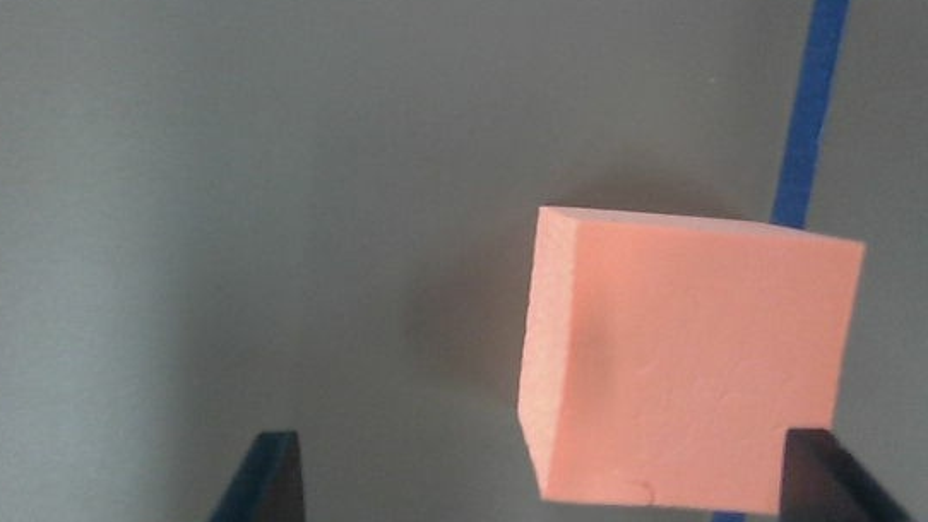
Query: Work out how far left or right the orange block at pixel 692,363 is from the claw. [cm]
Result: Right by 3.3 cm.
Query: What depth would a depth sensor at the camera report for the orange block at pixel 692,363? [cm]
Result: 16.8 cm.
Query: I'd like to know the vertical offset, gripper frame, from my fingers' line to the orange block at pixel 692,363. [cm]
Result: Up by 1.4 cm.
